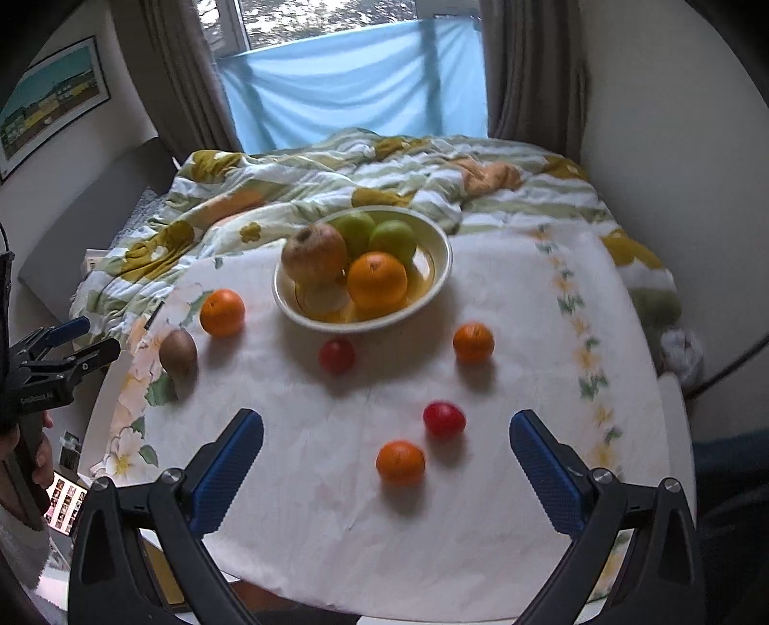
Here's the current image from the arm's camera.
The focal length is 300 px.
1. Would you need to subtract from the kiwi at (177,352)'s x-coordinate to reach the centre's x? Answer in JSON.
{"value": "no"}
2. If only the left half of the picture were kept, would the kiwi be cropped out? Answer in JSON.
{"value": "no"}
